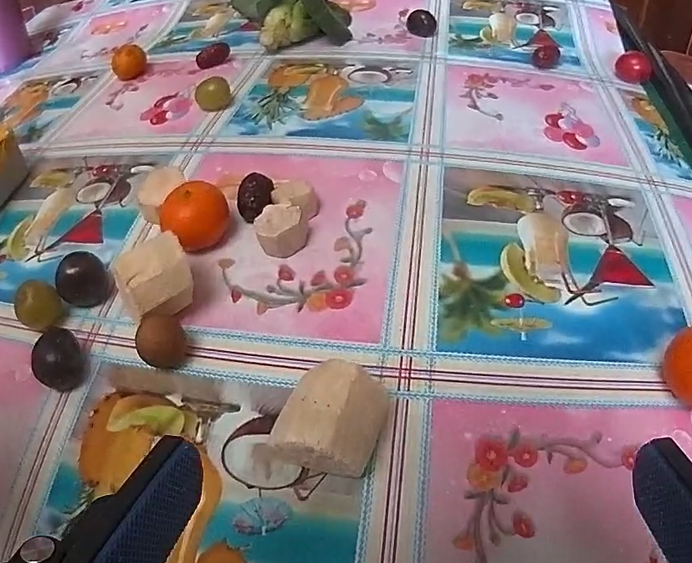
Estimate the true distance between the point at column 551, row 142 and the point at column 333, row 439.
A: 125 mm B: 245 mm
B

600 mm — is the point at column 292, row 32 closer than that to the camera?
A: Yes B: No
A

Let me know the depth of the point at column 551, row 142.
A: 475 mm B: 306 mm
B

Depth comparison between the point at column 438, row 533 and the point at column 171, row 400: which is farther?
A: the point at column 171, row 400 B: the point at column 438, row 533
A

